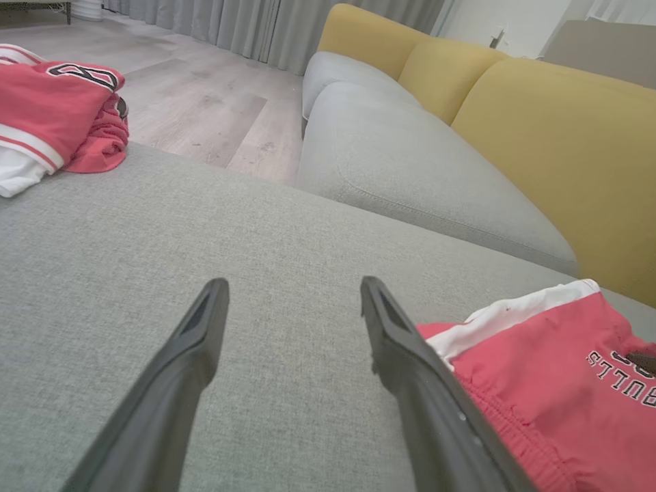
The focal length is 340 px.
<question>Give the depth of the surface at [269, 32] relative to the camera. No need to be exact. Write numbers in words.</question>
<answer>three hundred seventeen centimetres</answer>
<question>Between the surface at [440, 426] and the surface at [619, 238], which is nearer the lens?</question>
<answer>the surface at [440, 426]</answer>
<question>From the camera's point of view, is the surface at [433, 297] or the surface at [195, 106] farther away?</question>
<answer>the surface at [195, 106]</answer>
<question>So how far away from us is the surface at [251, 167] in this picture? No need to be exact. Write numbers in words.</question>
<answer>one hundred thirty centimetres</answer>
<question>Find the depth of the surface at [320, 402]. No need to be exact. Write numbers in words.</question>
<answer>nineteen centimetres</answer>
<question>From the surface at [320, 402], how far is the surface at [251, 167]? No need to be exact. Write numbers in words.</question>
<answer>one hundred twenty-two centimetres</answer>
